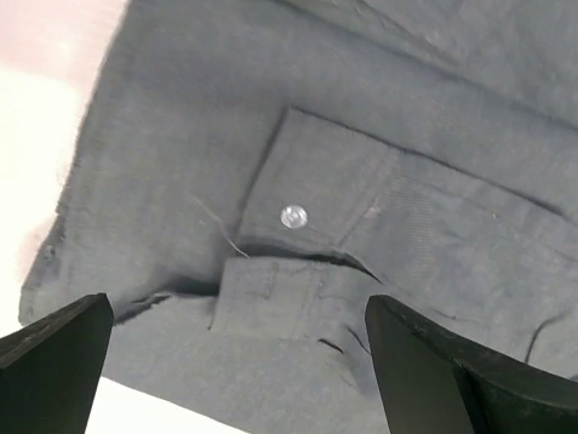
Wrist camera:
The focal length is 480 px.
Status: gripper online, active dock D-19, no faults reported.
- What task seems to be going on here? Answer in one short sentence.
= The gripper seems to be handling a piece of clothing, perhaps to fold or straighten it.
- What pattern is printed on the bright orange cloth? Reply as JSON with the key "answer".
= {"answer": "The cloth isn't bright orange; it is a plain dark grey with no printed pattern."}
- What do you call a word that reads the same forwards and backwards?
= A palindrome
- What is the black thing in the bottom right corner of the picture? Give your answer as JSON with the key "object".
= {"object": "a gripper finger"}
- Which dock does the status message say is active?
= Dock D-19
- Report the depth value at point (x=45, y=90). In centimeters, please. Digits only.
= 20.1
